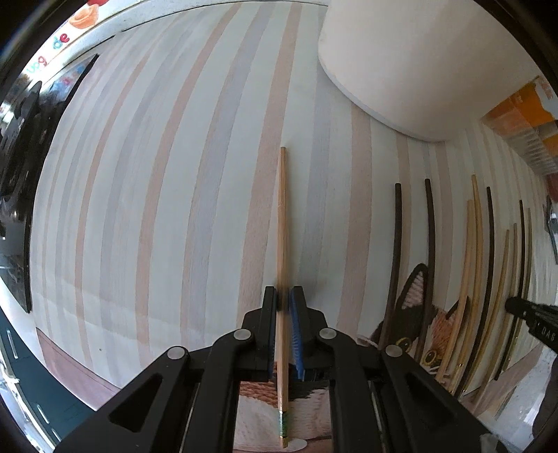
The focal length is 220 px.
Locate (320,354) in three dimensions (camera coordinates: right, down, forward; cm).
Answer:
(1.3, 4.2, 6.9)

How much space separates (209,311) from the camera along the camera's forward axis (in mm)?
124

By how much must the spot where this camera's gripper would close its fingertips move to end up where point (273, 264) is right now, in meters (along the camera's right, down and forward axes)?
(-0.006, -0.019, -0.002)

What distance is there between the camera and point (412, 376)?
50 mm

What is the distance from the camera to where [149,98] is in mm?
132

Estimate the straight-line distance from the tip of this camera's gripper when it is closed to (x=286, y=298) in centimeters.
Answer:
0.6

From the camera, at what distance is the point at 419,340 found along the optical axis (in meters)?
0.126

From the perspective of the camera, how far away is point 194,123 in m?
0.132

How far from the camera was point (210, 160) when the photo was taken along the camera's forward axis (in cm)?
13.1

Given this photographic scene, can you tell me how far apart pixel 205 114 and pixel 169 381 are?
16.3cm

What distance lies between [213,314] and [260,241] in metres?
0.056

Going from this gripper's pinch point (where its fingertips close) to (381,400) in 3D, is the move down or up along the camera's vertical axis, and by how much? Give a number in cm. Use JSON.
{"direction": "down", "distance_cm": 2.0}

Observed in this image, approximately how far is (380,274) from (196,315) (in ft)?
0.404

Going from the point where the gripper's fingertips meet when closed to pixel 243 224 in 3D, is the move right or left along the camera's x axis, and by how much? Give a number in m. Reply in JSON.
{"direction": "left", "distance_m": 0.025}

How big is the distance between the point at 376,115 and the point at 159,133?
16.8cm

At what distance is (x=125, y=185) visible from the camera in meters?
0.127

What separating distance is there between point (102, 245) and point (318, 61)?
0.237m

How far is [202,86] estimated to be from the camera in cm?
13.4

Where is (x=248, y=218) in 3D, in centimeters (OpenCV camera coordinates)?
(-2.2, -1.2, 12.9)

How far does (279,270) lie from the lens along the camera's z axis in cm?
12.7

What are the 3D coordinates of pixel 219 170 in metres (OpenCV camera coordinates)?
(-0.043, -0.044, 0.131)

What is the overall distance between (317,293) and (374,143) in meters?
0.113
